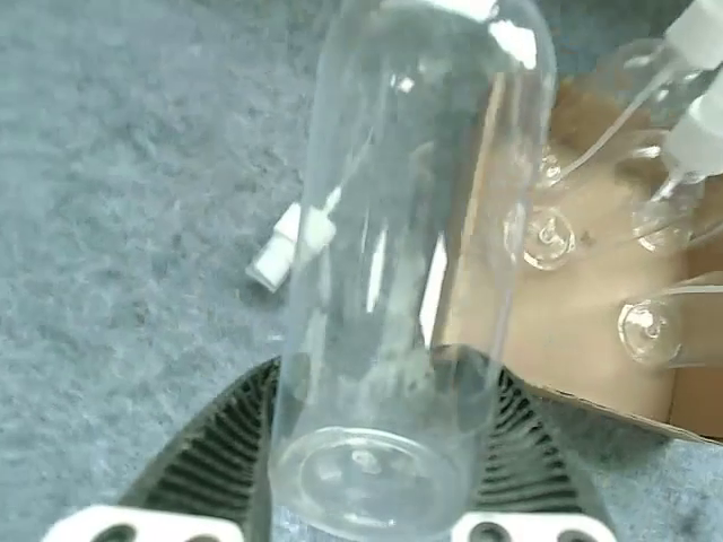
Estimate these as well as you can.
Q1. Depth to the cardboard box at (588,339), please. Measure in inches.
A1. 10.6 inches.

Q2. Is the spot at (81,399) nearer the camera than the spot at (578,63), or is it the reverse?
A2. The spot at (81,399).

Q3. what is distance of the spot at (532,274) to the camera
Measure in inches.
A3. 10.7 inches.

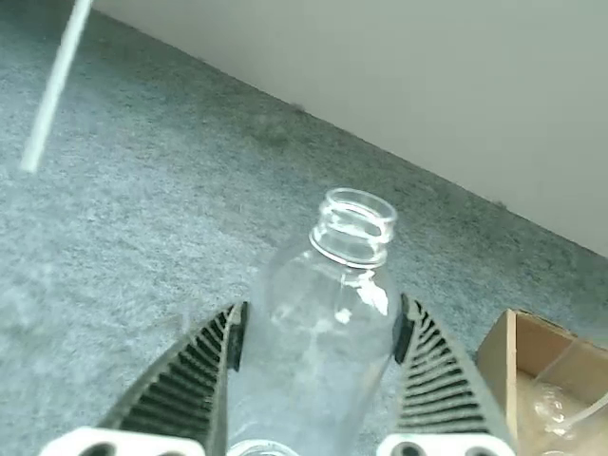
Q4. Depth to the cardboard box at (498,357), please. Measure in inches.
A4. 9.4 inches.

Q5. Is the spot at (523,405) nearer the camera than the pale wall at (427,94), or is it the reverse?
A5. The spot at (523,405).

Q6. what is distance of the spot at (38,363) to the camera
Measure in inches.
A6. 7.9 inches.

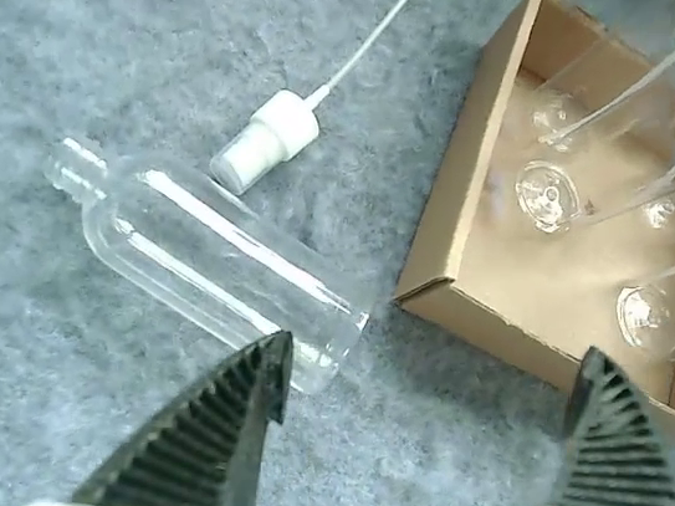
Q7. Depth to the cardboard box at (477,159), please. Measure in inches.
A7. 8.2 inches.

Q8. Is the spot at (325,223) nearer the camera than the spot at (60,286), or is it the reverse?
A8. The spot at (60,286).

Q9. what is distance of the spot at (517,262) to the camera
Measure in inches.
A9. 9.9 inches.

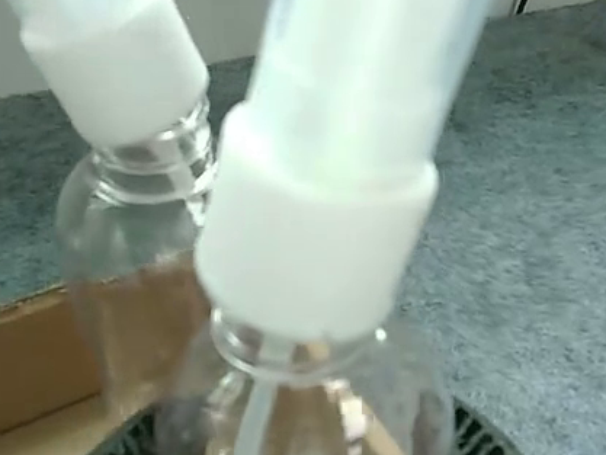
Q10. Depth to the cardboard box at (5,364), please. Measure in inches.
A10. 6.6 inches.

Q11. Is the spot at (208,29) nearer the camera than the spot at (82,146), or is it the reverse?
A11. The spot at (82,146).

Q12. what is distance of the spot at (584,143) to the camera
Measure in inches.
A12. 12.1 inches.

